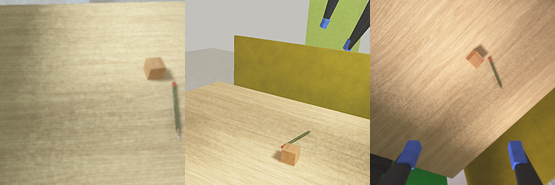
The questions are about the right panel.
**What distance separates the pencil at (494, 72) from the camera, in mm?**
Close to 421 millimeters.

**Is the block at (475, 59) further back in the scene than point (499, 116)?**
nope

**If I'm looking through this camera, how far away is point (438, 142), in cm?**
The depth is 51.0 centimeters.

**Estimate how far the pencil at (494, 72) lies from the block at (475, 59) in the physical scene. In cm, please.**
10.3 centimeters

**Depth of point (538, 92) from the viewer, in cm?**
Estimated at 52.4 centimeters.

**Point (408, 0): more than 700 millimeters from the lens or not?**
nope

